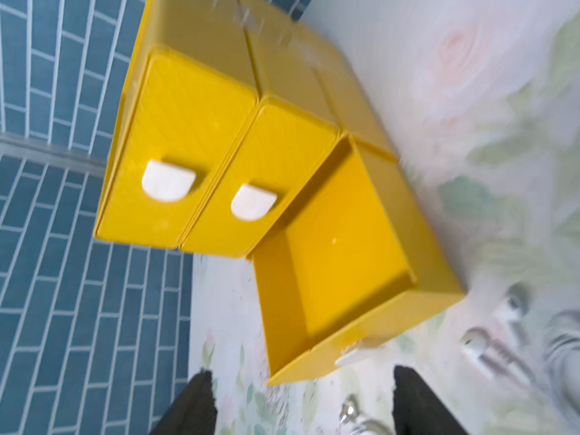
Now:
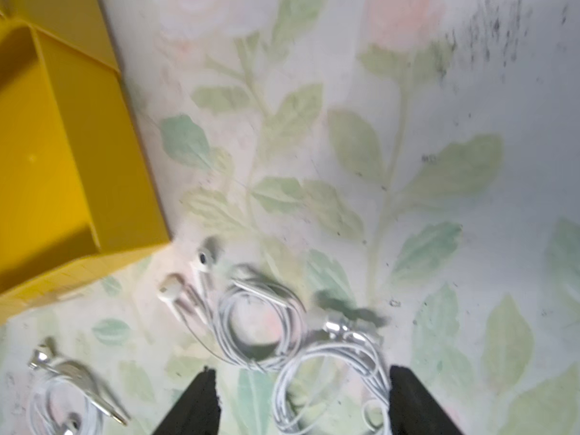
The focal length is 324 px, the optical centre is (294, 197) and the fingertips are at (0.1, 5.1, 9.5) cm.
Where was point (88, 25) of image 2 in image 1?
[375, 132]
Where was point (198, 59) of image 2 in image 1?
[467, 127]
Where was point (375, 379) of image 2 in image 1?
out of view
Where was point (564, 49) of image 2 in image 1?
out of view
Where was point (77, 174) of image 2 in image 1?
[390, 227]
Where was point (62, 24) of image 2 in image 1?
[363, 133]
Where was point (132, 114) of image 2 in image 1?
[411, 189]
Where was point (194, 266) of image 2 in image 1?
[502, 316]
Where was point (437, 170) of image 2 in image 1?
out of view
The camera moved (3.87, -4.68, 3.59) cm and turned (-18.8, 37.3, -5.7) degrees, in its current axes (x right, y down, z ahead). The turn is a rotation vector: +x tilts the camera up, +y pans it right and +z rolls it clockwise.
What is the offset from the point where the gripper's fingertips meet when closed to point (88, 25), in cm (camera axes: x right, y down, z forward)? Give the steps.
Same point in image 1: (375, 132)
Lens distortion: small
Without the rotation = (375, 132) rotated by (18.8, -37.3, 5.7) degrees = (163, -3)
Parallax in x = 163 − 88 = 75 px
Pixels from centre = 163 − 294 = -131 px
Depth = (focal length × move right − pixels from centre × move ahead) ÷ parallax = (324 × 3.87 − (-131) × 3.59) ÷ 75 = (1253.88 − (-470.29)) ÷ 75 = 1724.17 ÷ 75 = 23.0 cm
Right of the camera ≈ -14.7 cm
Down from the camera ≈ -11.4 cm
From the fingertips = (right, down, depth) − fingertips = (-14.7, -11.4, 23.0) − (0.1, 5.1, 9.5) = (-14.8, -16.5, 13.5) cm
Between the fingers? no
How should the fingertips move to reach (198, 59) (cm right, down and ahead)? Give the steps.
Same point in image 1: (467, 127)
Lens distortion: small
Without the rotation = (467, 127) rotated by (18.8, -37.3, 5.7) degrees = (258, 24)
Parallax in x = 258 − 198 = 60 px
Pixels from centre = 258 − 294 = -36 px
Depth = (focal length × move right − pixels from centre × move ahead) ÷ parallax = (324 × 3.87 − (-36) × 3.59) ÷ 60 = (1253.88 − (-129.24)) ÷ 60 = 1383.12 ÷ 60 = 23.1 cm
Right of the camera ≈ -6.9 cm
Down from the camera ≈ -9.2 cm
From the fingertips = (right, down, depth) − fingertips = (-6.9, -9.2, 23.1) − (0.1, 5.1, 9.5) = (-7.0, -14.3, 13.6) cm
Between the fingers? no
